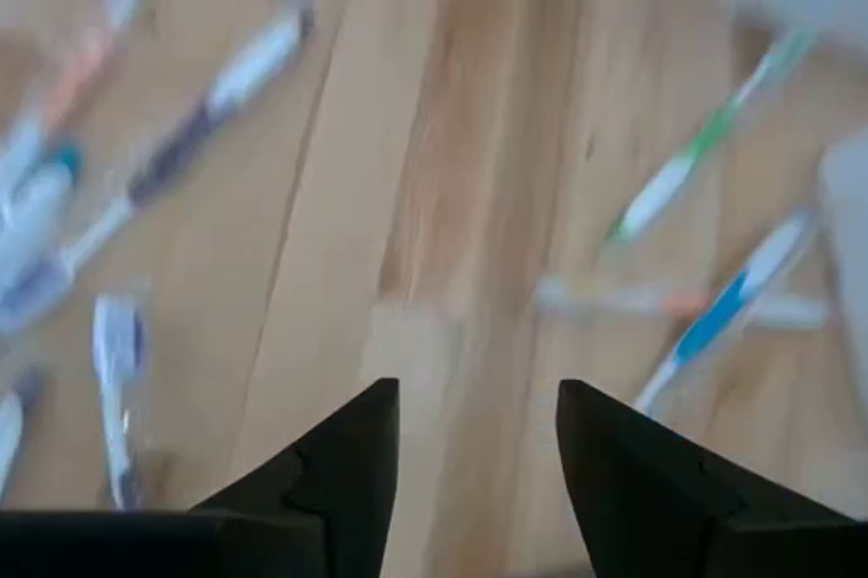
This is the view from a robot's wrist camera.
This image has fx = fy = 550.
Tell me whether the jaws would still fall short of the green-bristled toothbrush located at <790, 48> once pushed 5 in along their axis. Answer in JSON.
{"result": true}
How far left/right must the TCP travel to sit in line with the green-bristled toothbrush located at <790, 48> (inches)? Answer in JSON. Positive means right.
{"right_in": 8.3}
